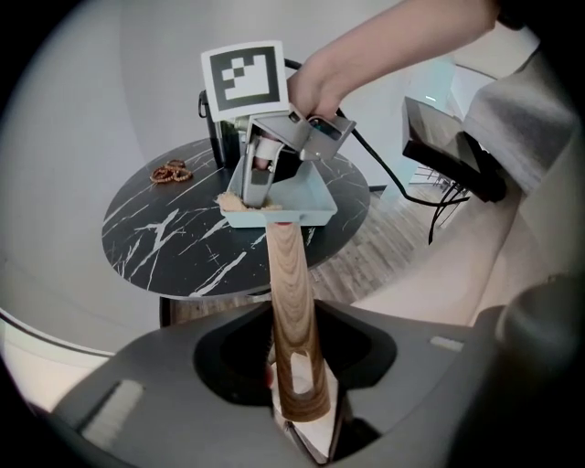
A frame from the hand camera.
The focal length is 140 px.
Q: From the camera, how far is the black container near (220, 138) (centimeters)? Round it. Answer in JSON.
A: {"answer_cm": 27}
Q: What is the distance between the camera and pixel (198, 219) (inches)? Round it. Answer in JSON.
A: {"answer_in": 8}
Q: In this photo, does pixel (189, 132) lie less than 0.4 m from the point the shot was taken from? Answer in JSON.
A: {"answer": false}
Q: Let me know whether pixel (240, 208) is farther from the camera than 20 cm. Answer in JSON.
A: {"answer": false}
